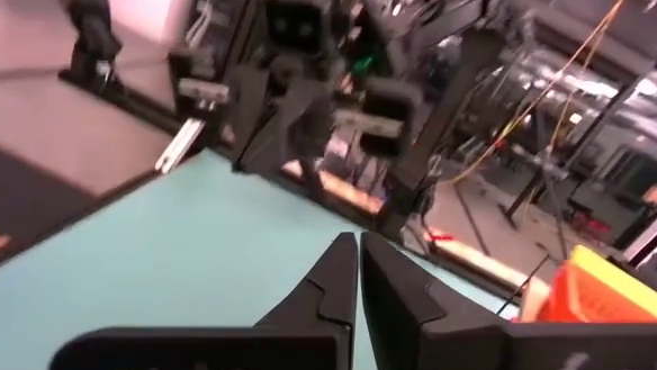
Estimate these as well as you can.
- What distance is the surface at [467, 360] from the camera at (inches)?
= 1.7
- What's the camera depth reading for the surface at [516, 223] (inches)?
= 162.7
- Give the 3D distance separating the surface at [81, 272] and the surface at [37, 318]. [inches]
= 2.2
